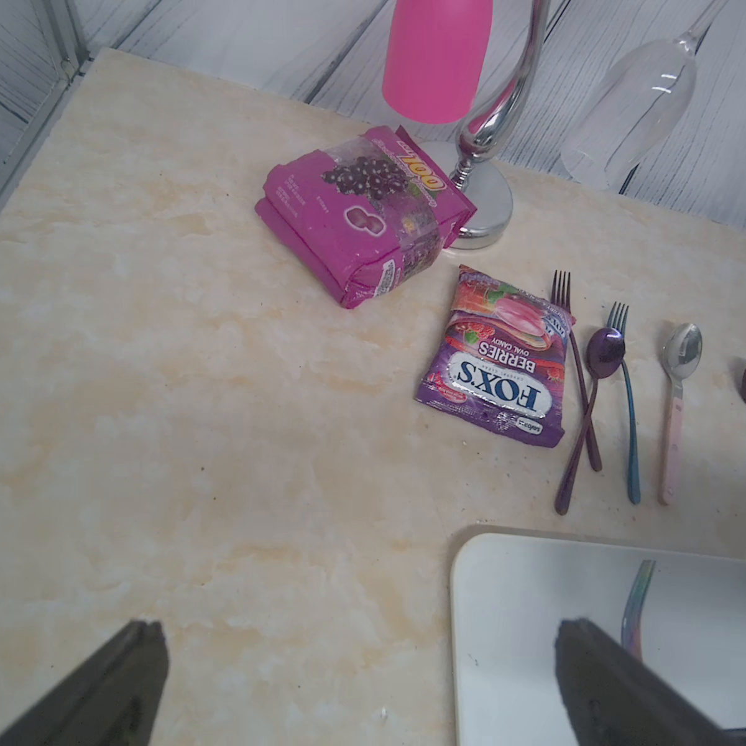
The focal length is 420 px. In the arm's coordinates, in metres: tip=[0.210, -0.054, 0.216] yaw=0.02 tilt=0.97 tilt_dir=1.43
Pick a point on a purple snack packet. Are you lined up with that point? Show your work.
Purple snack packet: pixel (363, 208)
Going straight down, the gripper lands at: (269, 621)
Offset right in the picture ≈ 0.051 m
Offset up in the picture ≈ 0.291 m
Picture right, in the arm's axes = (cos(yaw), sin(yaw)) = (cos(0.02), sin(0.02)) = (1.000, 0.020)
Picture up, in the arm's axes = (-sin(yaw), cos(yaw)) = (-0.020, 1.000)
Move = offset right * picture right + offset up * picture up = 0.051 * (1.000, 0.020) + 0.291 * (-0.020, 1.000) = (0.045, 0.292) m
New position = tip + move = (0.210, -0.054) + (0.045, 0.292) = (0.255, 0.238) m
Distance to move = sqrt(0.045^2 + 0.292^2) = 0.295 m
Lined up (within 0.02 m)? 0.295 >= 0.02, so no
